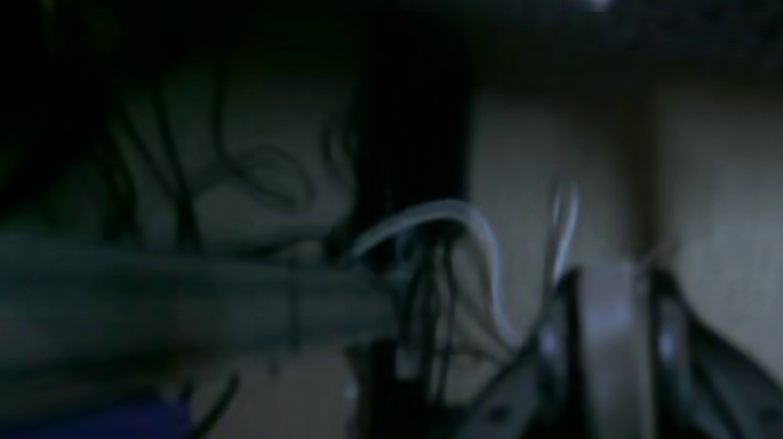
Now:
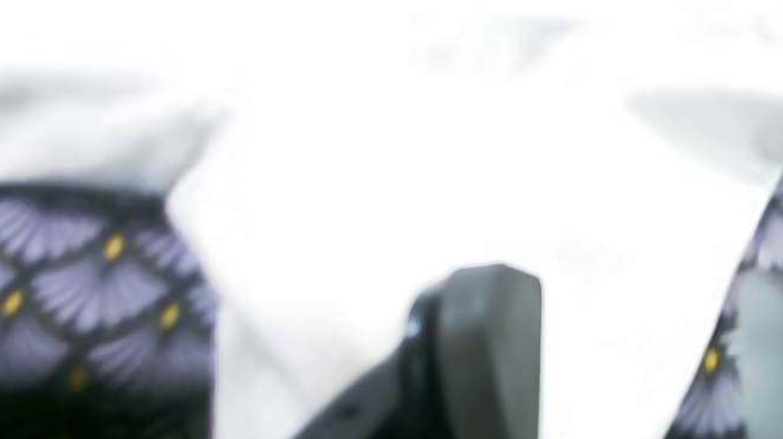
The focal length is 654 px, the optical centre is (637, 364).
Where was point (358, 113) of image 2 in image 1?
out of view
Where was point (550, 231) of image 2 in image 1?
out of view
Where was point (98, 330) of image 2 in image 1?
out of view
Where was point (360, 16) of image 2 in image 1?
out of view
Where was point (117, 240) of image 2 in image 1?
out of view
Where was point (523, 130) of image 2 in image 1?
out of view
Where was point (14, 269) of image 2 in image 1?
out of view
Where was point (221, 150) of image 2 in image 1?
out of view
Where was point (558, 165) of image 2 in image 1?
out of view
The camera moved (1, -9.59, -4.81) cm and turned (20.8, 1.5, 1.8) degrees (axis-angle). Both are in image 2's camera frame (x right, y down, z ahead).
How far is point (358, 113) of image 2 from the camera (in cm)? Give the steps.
Match in image 1: out of view, so can't triangulate
Estimated depth ≈ 19.6 cm
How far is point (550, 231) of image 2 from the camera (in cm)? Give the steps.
Match in image 1: out of view, so can't triangulate
Estimated depth ≈ 20.1 cm
